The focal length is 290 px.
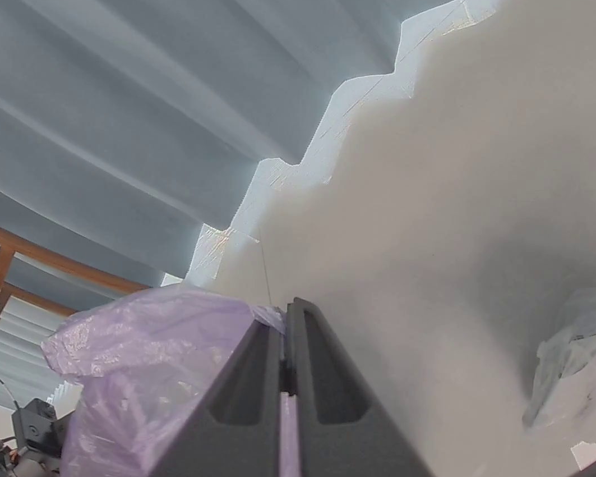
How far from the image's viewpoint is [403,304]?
0.303 metres

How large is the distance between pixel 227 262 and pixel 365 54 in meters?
0.448

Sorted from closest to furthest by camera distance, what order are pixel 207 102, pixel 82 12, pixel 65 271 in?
pixel 82 12
pixel 207 102
pixel 65 271

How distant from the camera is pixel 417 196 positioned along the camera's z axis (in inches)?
12.62

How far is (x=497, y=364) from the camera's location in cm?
21.9

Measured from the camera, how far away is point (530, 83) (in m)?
0.238

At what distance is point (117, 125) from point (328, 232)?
0.369m

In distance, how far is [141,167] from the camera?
432 mm

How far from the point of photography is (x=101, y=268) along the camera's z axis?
62.0 cm

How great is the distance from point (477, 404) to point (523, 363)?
52mm

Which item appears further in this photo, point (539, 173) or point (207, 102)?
point (207, 102)

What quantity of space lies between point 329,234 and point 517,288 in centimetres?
24.1

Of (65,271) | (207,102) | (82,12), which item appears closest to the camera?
(82,12)

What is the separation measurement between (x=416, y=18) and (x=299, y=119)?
0.923 ft

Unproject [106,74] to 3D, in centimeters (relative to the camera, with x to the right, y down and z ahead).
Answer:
(-30.6, -24.0, 35.2)

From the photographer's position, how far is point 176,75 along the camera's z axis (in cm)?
31.7

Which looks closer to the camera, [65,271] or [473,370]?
[473,370]

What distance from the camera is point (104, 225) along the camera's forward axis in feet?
1.673

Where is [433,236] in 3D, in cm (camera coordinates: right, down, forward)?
(14.4, 0.2, 29.6)

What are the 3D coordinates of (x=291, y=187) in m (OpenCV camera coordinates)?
(-0.011, -0.088, 0.502)

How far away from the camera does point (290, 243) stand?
0.457 meters

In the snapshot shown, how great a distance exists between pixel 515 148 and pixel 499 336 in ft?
0.596

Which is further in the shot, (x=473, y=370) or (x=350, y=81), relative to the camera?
(x=350, y=81)
